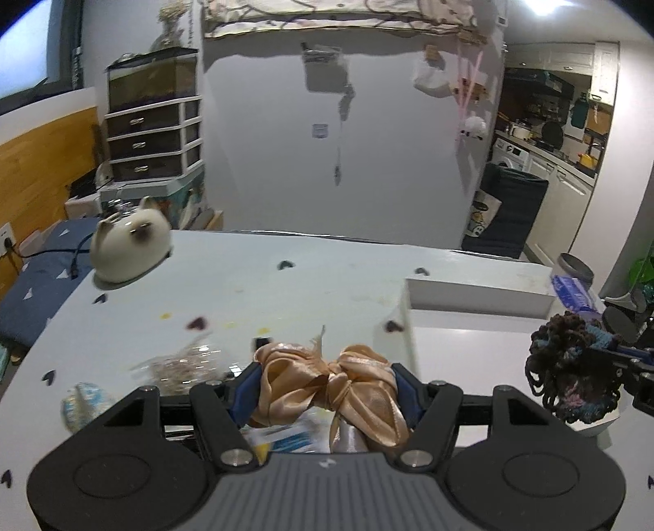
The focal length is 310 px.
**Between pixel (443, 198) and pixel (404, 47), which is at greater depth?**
pixel (443, 198)

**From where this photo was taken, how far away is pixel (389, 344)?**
42.2 cm

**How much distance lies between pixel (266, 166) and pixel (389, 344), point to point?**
97.4 cm

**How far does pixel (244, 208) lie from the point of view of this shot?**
123.9 cm

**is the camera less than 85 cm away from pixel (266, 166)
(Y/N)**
N

